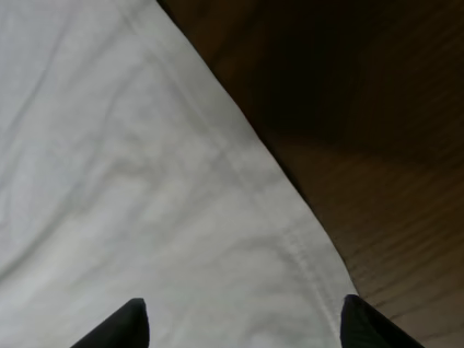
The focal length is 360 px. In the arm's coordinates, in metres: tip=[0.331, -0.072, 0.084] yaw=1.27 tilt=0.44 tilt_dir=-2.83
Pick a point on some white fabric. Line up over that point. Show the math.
White fabric: at (95, 193)
Where the gripper would land: (290, 249)
Gap right in the picture: about -0.119 m
Gap up in the picture: about 0.027 m
Picture right, in the arm's axes = (cos(yaw), sin(yaw)) = (cos(1.27), sin(1.27)) = (0.296, 0.955)
Picture up, in the arm's axes = (-sin(yaw), cos(yaw)) = (-0.955, 0.296)
Move = gap right * picture right + gap up * picture up = -0.119 * (0.296, 0.955) + 0.027 * (-0.955, 0.296) = (-0.061, -0.106) m
New position = tip + move = (0.331, -0.072) + (-0.061, -0.106) = (0.270, -0.178) m
Length of the move = sqrt((-0.061)^2 + (-0.106)^2) = 0.122 m
Lined up already (within 0.02 m)? 0.122 >= 0.02, so no
